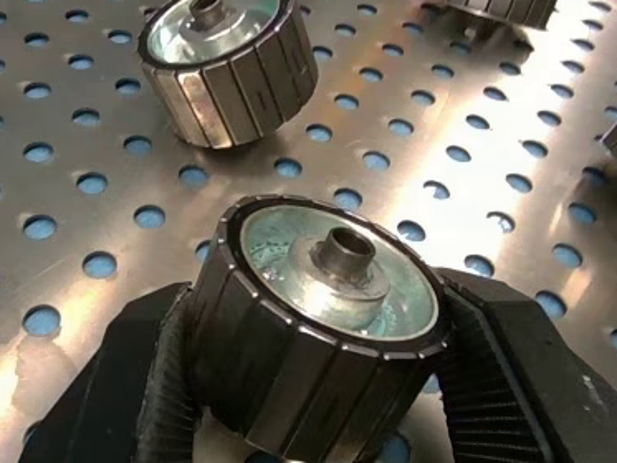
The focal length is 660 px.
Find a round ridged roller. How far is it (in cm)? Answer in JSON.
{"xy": [320, 318], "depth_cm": 8.3}
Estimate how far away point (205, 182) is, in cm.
14.6
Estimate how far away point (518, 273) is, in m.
0.14
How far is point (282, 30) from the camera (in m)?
0.14
